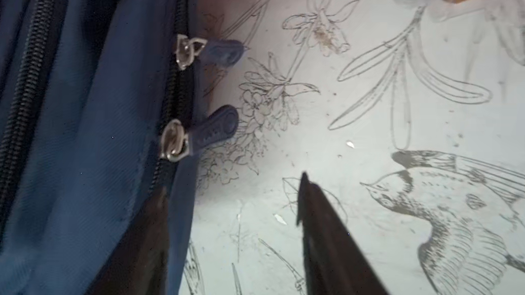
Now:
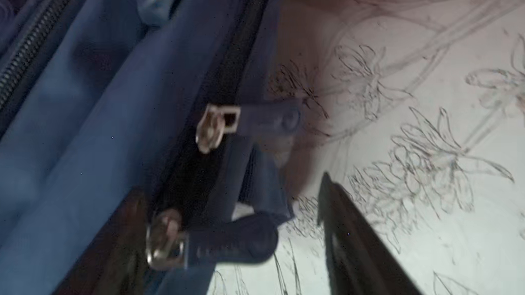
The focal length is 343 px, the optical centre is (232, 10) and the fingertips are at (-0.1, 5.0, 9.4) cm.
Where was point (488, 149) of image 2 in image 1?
[302, 74]
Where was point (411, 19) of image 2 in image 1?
out of view
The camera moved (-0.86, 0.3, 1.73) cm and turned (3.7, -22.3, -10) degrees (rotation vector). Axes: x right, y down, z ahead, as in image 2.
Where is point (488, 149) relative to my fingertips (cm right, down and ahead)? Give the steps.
Match in image 1: (302, 74)
Lens distortion: small
Without the rotation = (302, 74) rotated by (-3.7, 22.3, 10) degrees = (446, 137)
Shift in x = 446 − 488 = -42 px
Pixels from centre = 446 − 232 = 214 px
Depth = (focal length × move right − pixels from centre × move ahead) ÷ shift = (343 × (-0.86) − 214 × 1.73) ÷ (-42) = (-294.98 − 370.22) ÷ (-42) = -665.2 ÷ (-42) = 15.8 cm
Right of the camera ≈ 11.9 cm
Down from the camera ≈ 6.0 cm
From the fingertips = (right, down, depth) − fingertips = (11.9, 6.0, 15.8) − (-0.1, 5.0, 9.4) = (12.0, 1.0, 6.4) cm
Is that point where the fingertips would close? no
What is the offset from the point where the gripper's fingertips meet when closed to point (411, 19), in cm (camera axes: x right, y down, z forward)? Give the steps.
Match in image 1: out of view, so can't triangulate
Estimated depth ≈ 18.6 cm
Right of the camera = (x − centre x) × depth ÷ focal length = (411 − 232) × 18.6 ÷ 343 = 9.7 cm
Down from the camera = (y − centre y) × depth ÷ focal length = (19 − 10) × 18.6 ÷ 343 = 0.5 cm
From the fingertips = (right, down, depth) − fingertips = (9.7, 0.5, 18.6) − (-0.1, 5.0, 9.4) = (9.8, -4.5, 9.2) cm
Is that point where the fingertips would close? no
